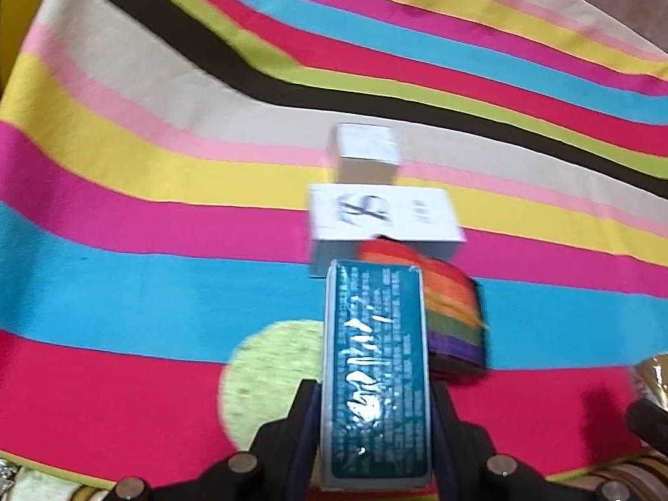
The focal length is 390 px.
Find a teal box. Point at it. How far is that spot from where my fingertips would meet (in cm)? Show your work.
Where the fingertips would meet: pixel (373, 393), depth ≈ 13.1 cm
Teal box: pixel (377, 407), depth ≈ 10.2 cm
Forward = object depth − fingertip depth = 10.2 − 13.1 = -2.9 cm
Right of the fingertips ≈ 0.1 cm
Down from the fingertips ≈ -0.4 cm
Total distance = √(forward² + right² + down²) = √((-2.9)² + 0.1² + (-0.4)²) = 2.9 cm
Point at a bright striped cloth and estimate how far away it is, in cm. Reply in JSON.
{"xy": [188, 66], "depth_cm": 24.8}
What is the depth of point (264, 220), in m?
0.235
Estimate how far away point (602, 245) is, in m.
0.304
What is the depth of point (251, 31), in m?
0.305
